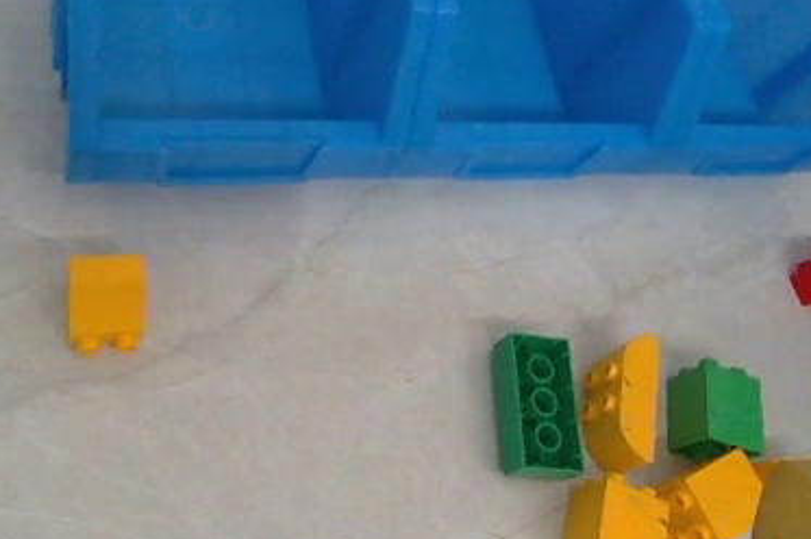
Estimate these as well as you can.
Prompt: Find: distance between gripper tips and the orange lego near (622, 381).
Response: About 13.5 inches

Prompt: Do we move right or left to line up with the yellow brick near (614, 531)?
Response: Right

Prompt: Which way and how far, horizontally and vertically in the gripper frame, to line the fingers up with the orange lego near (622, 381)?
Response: Right 5.6 inches, then down 7.3 inches

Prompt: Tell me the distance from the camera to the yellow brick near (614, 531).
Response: About 14.3 inches

